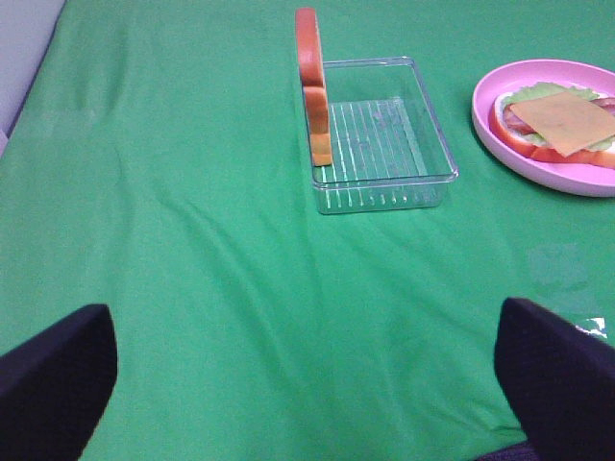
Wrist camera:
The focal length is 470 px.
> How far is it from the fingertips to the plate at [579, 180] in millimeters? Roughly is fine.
Roughly 416 mm.
